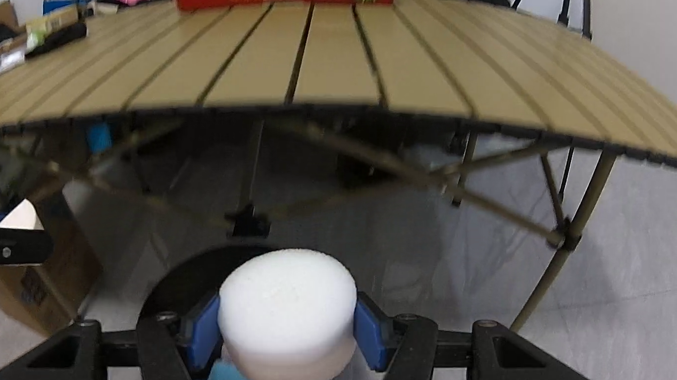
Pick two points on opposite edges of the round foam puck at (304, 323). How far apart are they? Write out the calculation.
Physical span ≈ 4.6 cm
Edge pixels: (217, 322), (353, 325)
Span in the image = √((353 − 217)² + (325 − 322)²) = 136 px
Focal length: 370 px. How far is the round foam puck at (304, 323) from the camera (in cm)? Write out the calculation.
Depth = focal length × physical span / span in the image = 370 × 4.6 / 136 = 12.5 cm
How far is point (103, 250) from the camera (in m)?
0.82
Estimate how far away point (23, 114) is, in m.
0.26
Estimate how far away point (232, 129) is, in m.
1.20
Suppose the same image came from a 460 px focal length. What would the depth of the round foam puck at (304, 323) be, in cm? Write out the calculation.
Depth = focal length × physical span / span in the image = 460 × 4.6 / 136 = 15.6 cm
